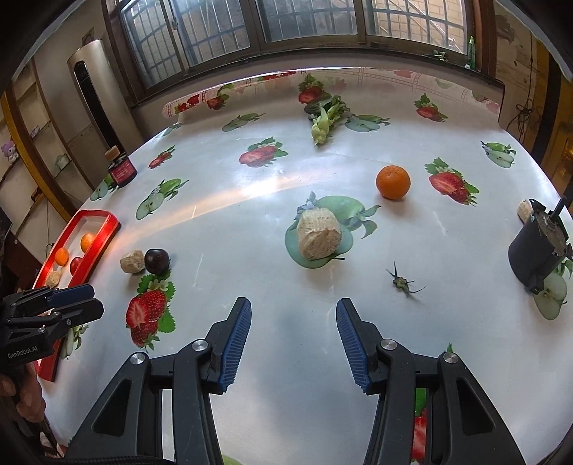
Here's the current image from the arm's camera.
* **depth reading for the bright orange seen at column 393, row 181:** 0.191 m
* **which farther the surface at column 170, row 212 vs the surface at column 465, row 354:** the surface at column 170, row 212
* **straight-line distance the surface at column 465, row 354 to the bright orange seen at column 393, row 181:** 0.166 m
* **lens-to-surface at column 257, row 84 distance:** 0.431 m
* **the surface at column 472, row 270 range from camera:** 0.146 m
